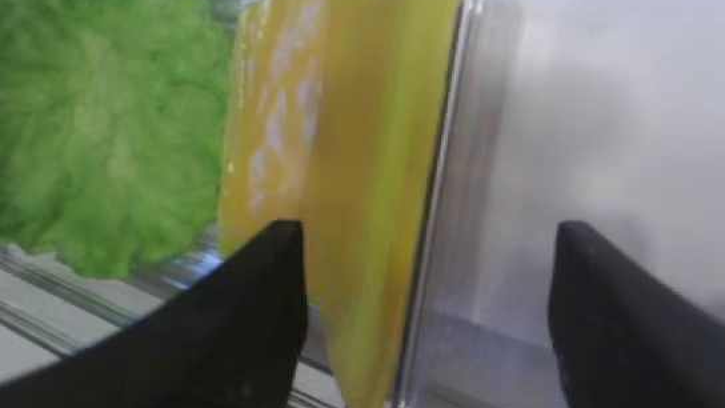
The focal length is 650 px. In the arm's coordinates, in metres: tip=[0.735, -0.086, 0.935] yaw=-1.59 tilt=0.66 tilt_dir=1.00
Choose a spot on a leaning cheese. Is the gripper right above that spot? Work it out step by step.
Leaning cheese: pixel (341, 210)
Going straight down, the gripper lands at: (590, 234)
Offset right in the picture ≈ -0.043 m
Offset up in the picture ≈ 0.012 m
Picture right, in the arm's axes = (cos(yaw), sin(yaw)) = (cos(-1.59), sin(-1.59)) = (-0.019, -1.000)
Picture up, in the arm's axes = (-sin(yaw), cos(yaw)) = (1.000, -0.019)
Move = offset right × picture right + offset up × picture up = -0.043 × (-0.019, -1.000) + 0.012 × (1.000, -0.019) = (0.013, 0.043) m
Target = tip + move = (0.735, -0.086) + (0.013, 0.043) = (0.748, -0.043) m
Length of the move = √(0.013² + 0.043²) = 0.045 m
Lined up (within 0.02 m)? 0.045 ≥ 0.02, so no
